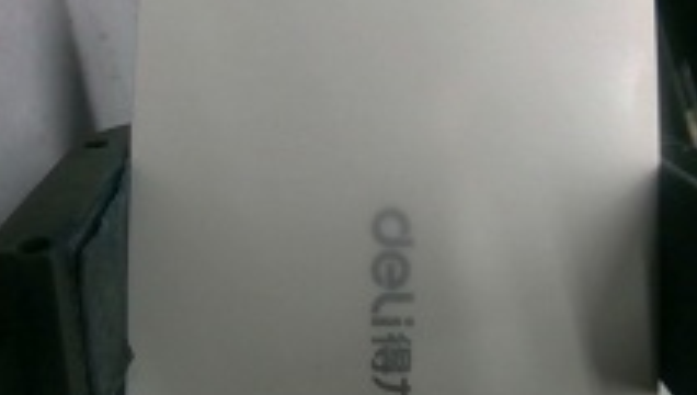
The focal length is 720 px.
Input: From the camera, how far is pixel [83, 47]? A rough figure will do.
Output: Relative to the camera, pixel [83, 47] sits at a depth of 11 centimetres.
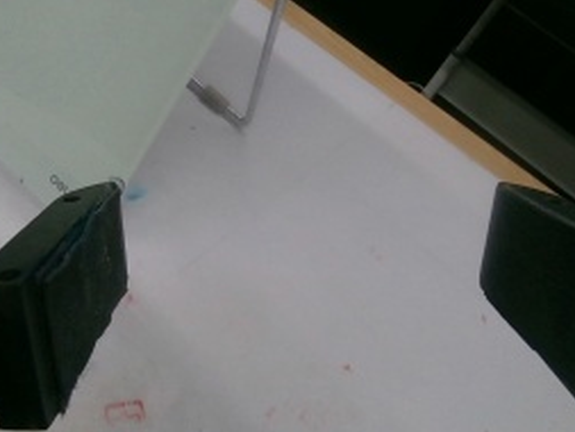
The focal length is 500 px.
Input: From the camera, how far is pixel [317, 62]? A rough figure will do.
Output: Relative to the camera, pixel [317, 62] sits at a depth of 42 centimetres.
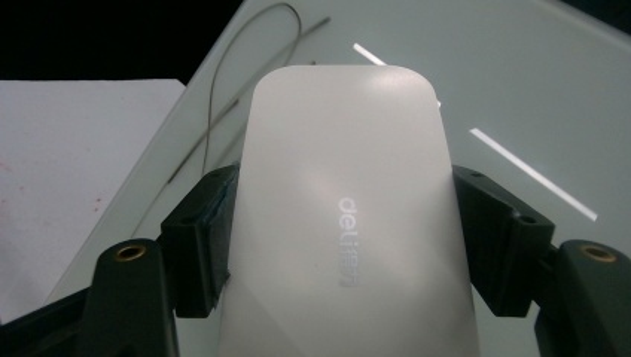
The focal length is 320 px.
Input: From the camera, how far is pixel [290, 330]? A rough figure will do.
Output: Relative to the camera, pixel [290, 330] sits at a depth of 7 centimetres.
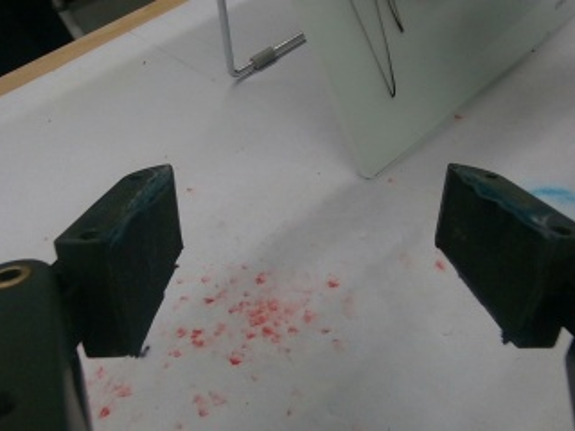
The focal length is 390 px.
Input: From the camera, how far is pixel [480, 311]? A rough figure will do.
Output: Relative to the camera, pixel [480, 311] sits at a depth of 15 centimetres.
